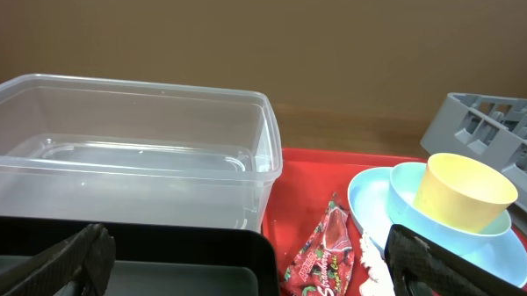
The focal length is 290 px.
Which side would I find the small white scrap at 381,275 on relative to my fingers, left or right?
Right
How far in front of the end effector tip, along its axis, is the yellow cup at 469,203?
Approx. 13.5cm
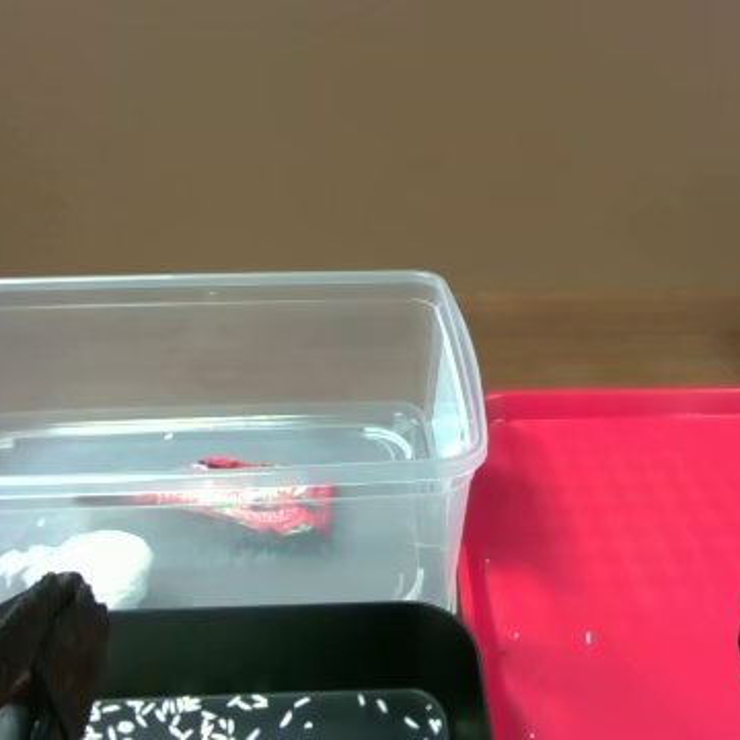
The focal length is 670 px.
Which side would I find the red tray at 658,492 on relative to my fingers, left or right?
Right
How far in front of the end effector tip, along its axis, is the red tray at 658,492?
Approx. 23.9cm
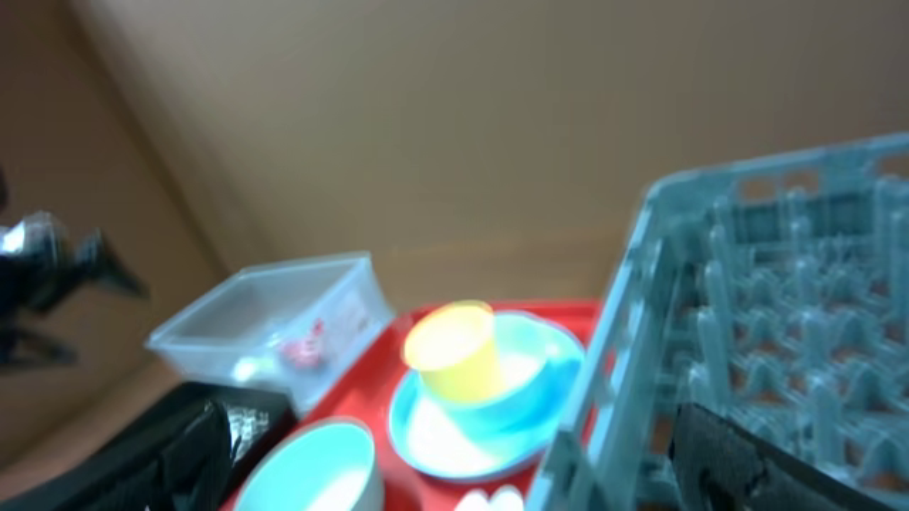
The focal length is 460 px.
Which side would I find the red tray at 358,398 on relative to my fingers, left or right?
Left
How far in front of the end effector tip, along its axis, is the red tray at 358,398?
Approx. 32.1cm
